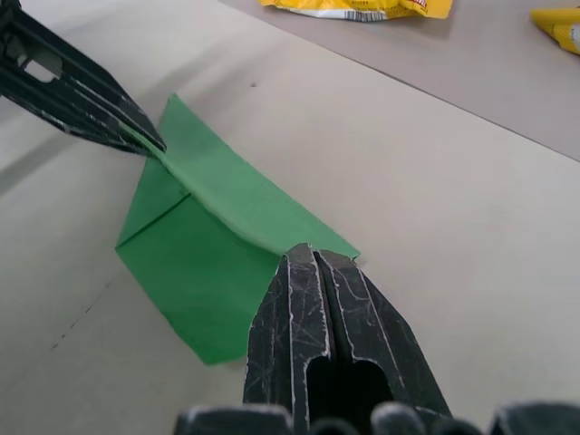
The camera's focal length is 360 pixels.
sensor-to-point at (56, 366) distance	13.3 centimeters
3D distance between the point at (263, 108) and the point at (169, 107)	5.6 centimeters
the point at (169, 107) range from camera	21.0 centimeters
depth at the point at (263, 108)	21.3 centimeters
